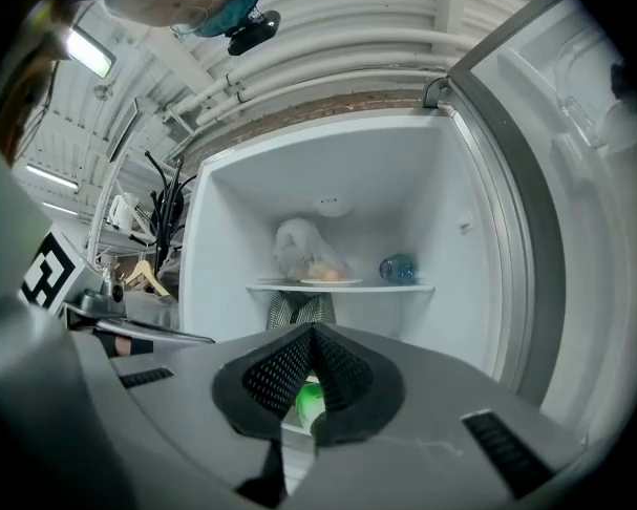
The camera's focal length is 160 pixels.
Of the green-and-white striped bag at column 289, row 312 and point column 434, row 166, nearest the camera position is point column 434, row 166.
Of point column 459, row 239 and the white plastic bag at column 300, row 247, nearest the camera position is point column 459, row 239.
Of point column 250, row 172 and point column 306, row 294, nearest the camera position is point column 250, row 172.
Of point column 413, row 296 and point column 224, row 188, nearest the camera position is point column 224, row 188.
The distance between the lens and point column 351, row 227 is 58.1cm.
